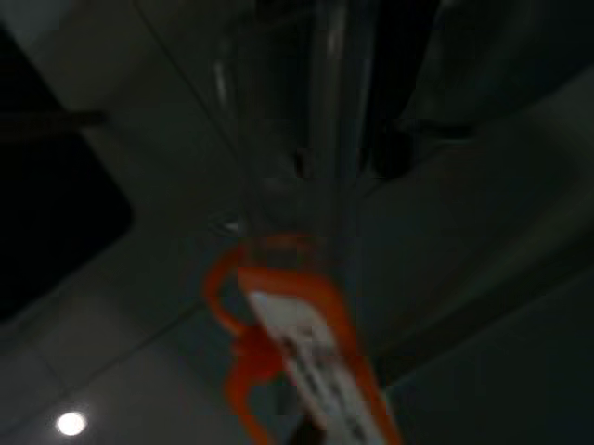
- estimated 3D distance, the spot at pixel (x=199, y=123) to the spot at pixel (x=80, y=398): 69.3 centimetres
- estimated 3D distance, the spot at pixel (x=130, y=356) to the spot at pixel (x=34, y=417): 31.7 centimetres
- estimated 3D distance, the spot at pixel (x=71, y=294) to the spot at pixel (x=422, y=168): 78.3 centimetres
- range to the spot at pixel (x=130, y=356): 80.4 centimetres
